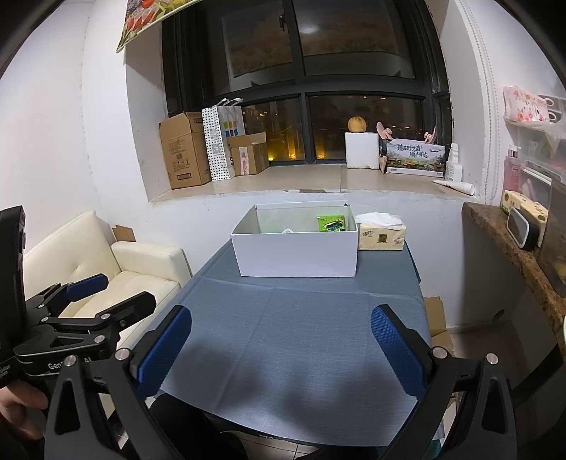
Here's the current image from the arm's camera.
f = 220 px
est. distance the yellow-beige tissue pack at (382, 236) to point (351, 424): 46.5 centimeters.
point (257, 90) depth (from camera): 102.9 centimeters.
estimated depth of the yellow-beige tissue pack at (382, 236): 54.5 centimeters.
estimated depth of point (451, 262): 66.9 centimeters.
point (174, 182) depth estimate: 107.2 centimeters.
more distant: point (362, 235) or point (202, 340): Point (362, 235).
dist point (257, 90) to point (362, 235): 105.1 centimeters.
est. distance point (174, 182) to point (202, 340): 97.4 centimeters.
